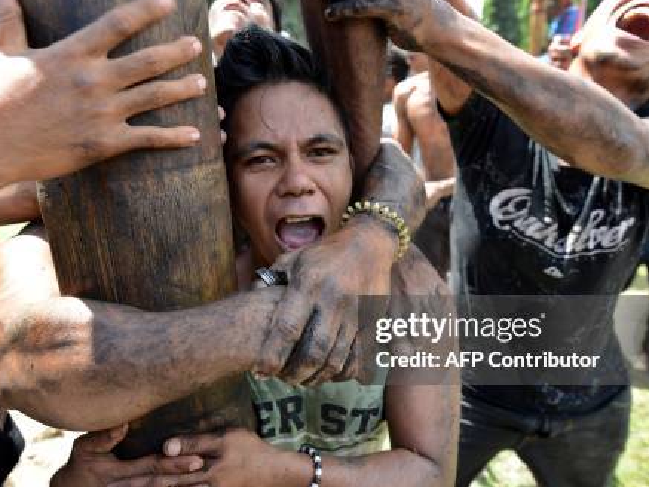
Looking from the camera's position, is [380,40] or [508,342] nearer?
[380,40]

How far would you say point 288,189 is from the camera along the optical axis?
1.49 meters

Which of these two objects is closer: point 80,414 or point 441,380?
point 80,414

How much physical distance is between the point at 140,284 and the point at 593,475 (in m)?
2.46

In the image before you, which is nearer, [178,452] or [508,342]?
[178,452]

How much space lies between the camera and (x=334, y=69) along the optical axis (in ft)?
4.89

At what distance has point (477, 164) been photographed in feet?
8.33

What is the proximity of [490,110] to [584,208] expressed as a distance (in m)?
0.55

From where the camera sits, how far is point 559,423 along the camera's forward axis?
2532mm

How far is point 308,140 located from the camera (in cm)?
153

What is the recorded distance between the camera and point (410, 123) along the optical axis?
4556 millimetres

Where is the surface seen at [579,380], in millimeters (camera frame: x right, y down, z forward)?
(1112, 601, 2568)

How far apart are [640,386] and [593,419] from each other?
8.81ft

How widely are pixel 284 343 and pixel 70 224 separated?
461mm

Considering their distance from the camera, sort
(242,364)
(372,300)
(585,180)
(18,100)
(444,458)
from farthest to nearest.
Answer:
(585,180) > (444,458) > (372,300) > (242,364) > (18,100)

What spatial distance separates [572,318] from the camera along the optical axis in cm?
251

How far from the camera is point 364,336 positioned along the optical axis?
4.00 feet

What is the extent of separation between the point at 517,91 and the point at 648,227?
132 centimetres

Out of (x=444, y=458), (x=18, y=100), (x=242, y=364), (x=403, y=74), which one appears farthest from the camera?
(x=403, y=74)

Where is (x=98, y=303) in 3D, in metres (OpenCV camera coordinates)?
(-0.42, 0.11, 1.02)

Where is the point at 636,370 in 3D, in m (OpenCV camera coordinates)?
(2.69, 1.10, 5.13)

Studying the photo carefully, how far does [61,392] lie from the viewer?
969 mm

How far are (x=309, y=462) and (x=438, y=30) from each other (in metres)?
1.07
